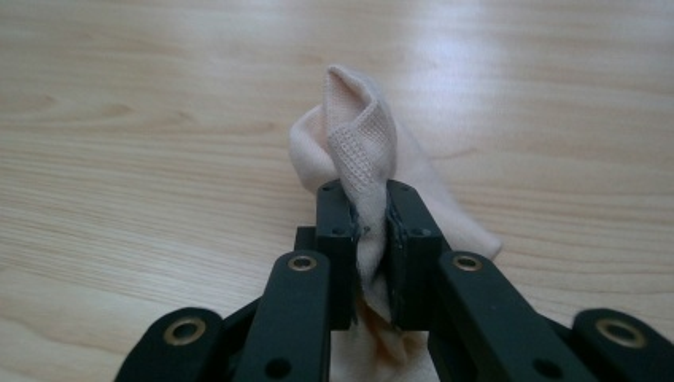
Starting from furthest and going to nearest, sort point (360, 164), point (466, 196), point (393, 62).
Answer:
point (393, 62) > point (466, 196) > point (360, 164)

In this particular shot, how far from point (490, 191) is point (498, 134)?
3.6cm

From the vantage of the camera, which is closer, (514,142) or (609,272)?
(609,272)

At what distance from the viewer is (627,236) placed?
5.22 inches

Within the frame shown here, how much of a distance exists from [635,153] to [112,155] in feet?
0.811

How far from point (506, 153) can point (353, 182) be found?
10.3 centimetres

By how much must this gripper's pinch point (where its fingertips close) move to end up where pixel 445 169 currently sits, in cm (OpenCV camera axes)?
(4.0, -1.6, 4.3)

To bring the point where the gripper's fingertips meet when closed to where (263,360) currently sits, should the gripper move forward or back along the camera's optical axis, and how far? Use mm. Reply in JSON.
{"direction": "back", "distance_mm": 65}

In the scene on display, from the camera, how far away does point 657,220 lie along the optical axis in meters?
0.136

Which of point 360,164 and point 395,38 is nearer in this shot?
point 360,164

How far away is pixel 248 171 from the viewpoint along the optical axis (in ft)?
0.527

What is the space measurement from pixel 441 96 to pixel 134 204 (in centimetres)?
15.9

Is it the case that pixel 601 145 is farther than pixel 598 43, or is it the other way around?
pixel 598 43

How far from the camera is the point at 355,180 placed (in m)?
0.089

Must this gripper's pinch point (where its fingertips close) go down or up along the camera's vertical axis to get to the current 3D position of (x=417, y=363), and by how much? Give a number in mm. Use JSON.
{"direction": "down", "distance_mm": 40}

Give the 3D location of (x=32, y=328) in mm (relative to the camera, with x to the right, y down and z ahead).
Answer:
(-109, 50, 123)

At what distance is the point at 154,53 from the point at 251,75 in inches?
2.87

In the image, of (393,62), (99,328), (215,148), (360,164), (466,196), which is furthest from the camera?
(393,62)

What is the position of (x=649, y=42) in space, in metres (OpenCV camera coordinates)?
(0.184, -0.087, 0.203)

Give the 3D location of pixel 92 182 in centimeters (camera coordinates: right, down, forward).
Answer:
(-11.4, -0.4, 16.1)

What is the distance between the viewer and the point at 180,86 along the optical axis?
0.199 m

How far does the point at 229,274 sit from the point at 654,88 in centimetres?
22.8

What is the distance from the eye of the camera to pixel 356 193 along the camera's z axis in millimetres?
89

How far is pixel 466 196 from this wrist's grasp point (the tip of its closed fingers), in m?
0.058

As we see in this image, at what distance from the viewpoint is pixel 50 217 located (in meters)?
0.151

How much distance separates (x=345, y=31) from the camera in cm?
22.5

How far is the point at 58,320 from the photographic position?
12.4cm
